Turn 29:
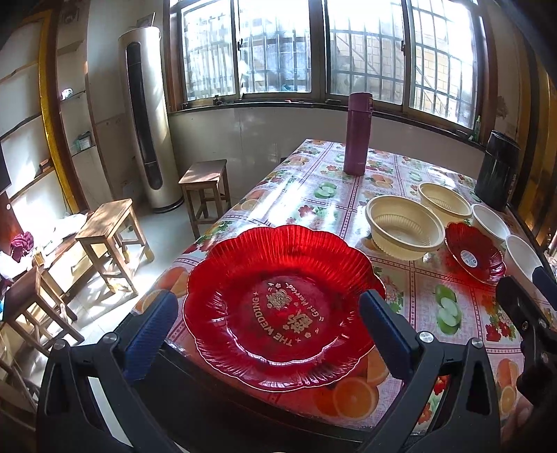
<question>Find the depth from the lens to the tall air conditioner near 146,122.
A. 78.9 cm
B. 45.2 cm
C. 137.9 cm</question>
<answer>C. 137.9 cm</answer>
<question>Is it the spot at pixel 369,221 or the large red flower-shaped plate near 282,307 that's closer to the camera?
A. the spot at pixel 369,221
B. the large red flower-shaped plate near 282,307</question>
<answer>B. the large red flower-shaped plate near 282,307</answer>
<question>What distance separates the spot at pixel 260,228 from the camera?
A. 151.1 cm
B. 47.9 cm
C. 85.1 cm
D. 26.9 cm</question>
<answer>D. 26.9 cm</answer>
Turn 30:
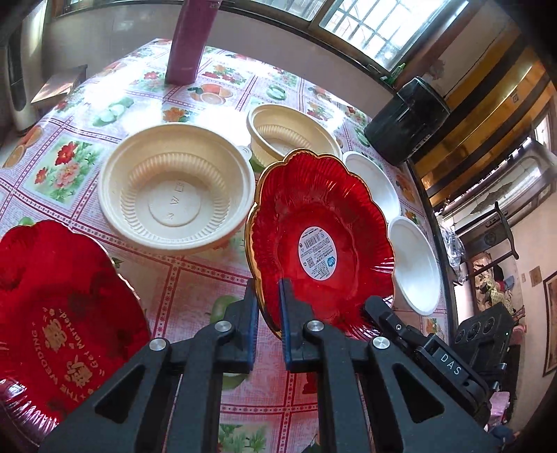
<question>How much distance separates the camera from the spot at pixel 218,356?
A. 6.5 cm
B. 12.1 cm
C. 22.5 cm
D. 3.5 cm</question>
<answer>A. 6.5 cm</answer>
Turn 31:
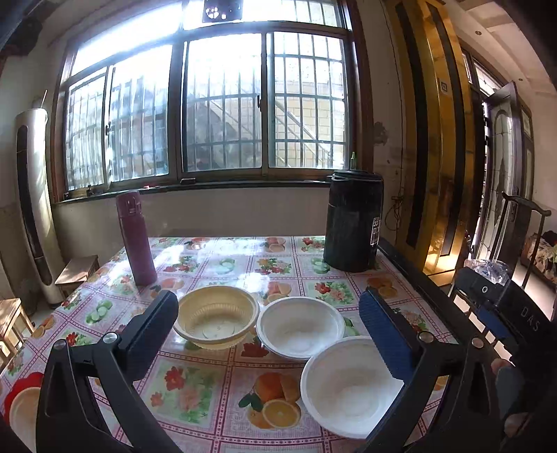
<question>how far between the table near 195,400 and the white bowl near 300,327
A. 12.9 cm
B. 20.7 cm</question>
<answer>B. 20.7 cm</answer>
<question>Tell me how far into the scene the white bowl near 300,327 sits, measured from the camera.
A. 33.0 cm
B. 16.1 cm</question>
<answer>A. 33.0 cm</answer>
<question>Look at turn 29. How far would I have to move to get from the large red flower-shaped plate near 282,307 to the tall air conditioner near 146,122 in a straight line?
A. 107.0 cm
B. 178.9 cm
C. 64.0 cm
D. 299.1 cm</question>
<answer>B. 178.9 cm</answer>
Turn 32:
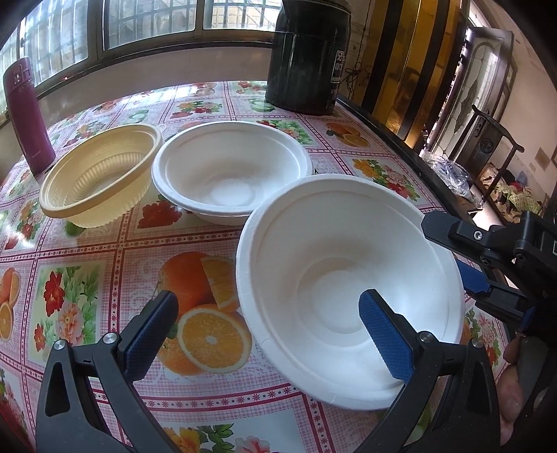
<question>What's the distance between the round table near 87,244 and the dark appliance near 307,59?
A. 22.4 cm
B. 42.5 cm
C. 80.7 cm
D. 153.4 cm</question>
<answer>B. 42.5 cm</answer>
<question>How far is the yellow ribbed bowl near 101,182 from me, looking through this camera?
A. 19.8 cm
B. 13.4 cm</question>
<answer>A. 19.8 cm</answer>
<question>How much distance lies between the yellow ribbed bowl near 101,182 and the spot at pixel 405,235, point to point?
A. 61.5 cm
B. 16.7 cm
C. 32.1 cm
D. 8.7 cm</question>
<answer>C. 32.1 cm</answer>
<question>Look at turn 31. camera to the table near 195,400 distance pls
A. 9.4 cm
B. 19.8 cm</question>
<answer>B. 19.8 cm</answer>
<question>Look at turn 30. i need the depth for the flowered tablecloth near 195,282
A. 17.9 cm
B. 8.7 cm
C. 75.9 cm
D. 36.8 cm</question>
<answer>A. 17.9 cm</answer>
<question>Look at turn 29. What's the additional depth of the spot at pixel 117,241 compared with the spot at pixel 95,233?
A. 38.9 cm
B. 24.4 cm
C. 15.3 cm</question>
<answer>A. 38.9 cm</answer>
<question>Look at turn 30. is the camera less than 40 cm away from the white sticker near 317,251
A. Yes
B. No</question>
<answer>A. Yes</answer>
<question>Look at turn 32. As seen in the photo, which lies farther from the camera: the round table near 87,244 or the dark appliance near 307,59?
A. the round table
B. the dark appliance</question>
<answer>B. the dark appliance</answer>
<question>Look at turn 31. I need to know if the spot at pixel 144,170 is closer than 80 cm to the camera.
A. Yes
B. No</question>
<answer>B. No</answer>
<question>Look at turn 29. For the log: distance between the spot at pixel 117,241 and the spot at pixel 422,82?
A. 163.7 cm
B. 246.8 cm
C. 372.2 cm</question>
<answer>B. 246.8 cm</answer>
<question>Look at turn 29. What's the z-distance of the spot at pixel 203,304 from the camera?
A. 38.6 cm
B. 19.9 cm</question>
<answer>B. 19.9 cm</answer>
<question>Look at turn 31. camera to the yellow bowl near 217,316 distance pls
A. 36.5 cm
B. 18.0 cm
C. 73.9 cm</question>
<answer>A. 36.5 cm</answer>
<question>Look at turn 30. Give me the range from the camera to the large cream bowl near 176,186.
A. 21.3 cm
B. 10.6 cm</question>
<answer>A. 21.3 cm</answer>
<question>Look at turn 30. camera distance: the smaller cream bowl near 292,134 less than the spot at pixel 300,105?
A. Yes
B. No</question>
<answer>A. Yes</answer>
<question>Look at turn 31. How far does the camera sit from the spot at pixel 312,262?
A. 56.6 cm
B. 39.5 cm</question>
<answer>A. 56.6 cm</answer>
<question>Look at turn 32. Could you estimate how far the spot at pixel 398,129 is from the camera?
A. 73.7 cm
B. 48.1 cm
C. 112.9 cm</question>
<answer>C. 112.9 cm</answer>
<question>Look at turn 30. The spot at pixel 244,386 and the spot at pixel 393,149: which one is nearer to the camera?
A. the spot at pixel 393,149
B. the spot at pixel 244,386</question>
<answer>B. the spot at pixel 244,386</answer>
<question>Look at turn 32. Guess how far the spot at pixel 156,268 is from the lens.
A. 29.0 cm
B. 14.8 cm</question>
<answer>B. 14.8 cm</answer>
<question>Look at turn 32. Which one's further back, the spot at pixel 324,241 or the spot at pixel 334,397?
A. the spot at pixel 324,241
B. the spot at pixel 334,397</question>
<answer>A. the spot at pixel 324,241</answer>
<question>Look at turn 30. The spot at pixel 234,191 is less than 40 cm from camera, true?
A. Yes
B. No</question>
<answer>A. Yes</answer>
